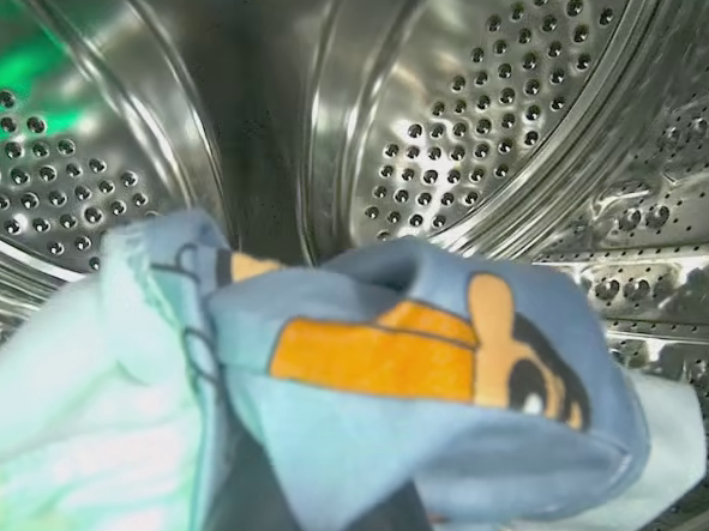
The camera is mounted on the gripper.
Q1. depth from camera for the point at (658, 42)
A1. Estimated at 32.4 cm.

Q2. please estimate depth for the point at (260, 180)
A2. That's 32.3 cm.

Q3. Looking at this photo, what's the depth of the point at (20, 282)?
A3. Approximately 34.6 cm.

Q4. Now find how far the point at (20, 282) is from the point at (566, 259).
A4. About 32.0 cm, straight-line.

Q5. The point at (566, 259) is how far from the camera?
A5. It's about 34.0 cm away.

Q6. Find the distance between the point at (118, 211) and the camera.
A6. Looks like 33.9 cm.

